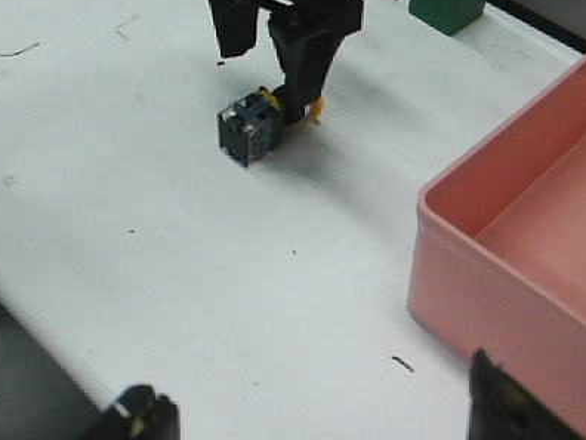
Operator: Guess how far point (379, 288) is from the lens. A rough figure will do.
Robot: ~18 inches
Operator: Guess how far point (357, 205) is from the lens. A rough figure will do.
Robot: ~20 inches
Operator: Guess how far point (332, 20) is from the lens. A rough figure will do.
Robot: ~17 inches
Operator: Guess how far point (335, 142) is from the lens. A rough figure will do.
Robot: ~21 inches
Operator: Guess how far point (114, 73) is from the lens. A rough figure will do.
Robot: ~23 inches
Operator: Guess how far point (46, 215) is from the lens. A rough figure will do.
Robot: ~19 inches
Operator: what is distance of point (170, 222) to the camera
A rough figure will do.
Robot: ~19 inches
